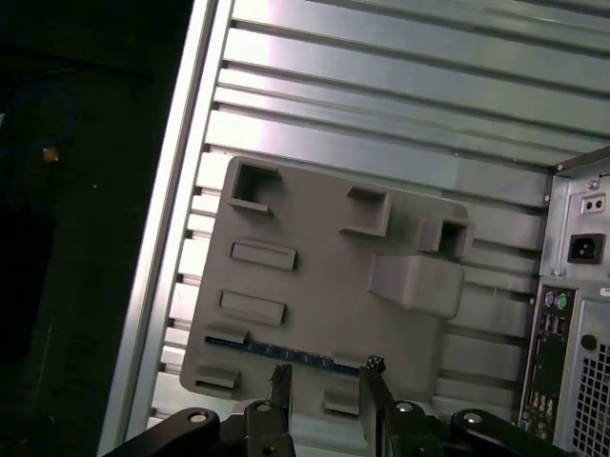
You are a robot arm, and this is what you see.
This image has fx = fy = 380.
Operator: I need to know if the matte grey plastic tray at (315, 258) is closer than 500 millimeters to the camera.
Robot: Yes
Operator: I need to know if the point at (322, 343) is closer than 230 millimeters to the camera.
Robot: No
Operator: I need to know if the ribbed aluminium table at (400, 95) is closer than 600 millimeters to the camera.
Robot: Yes
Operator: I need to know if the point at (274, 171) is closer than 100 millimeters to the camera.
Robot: No
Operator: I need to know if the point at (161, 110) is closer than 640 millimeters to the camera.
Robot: No
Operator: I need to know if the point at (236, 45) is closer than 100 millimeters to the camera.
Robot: No
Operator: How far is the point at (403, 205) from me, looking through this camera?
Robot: 334 millimeters
